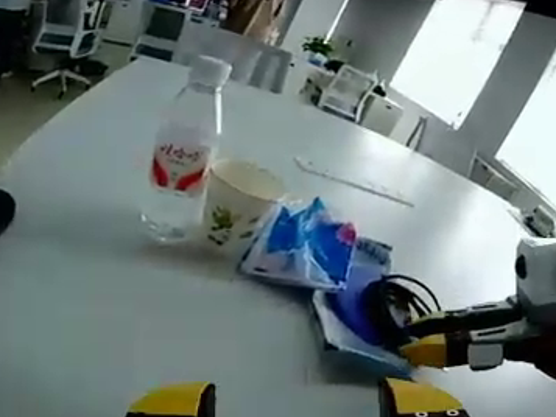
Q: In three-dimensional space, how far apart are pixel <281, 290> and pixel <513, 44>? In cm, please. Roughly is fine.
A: ~372 cm
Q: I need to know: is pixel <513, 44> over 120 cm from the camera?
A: yes
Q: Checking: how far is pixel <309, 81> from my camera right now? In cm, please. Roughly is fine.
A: The depth is 354 cm.
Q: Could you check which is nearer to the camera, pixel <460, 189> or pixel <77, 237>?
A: Pixel <77, 237>.
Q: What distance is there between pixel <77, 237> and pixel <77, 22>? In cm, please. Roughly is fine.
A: Best guess: 272 cm.
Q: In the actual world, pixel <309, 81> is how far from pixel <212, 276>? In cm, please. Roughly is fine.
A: Somewhere around 360 cm.
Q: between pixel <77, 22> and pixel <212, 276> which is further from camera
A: Pixel <77, 22> is the farther one.
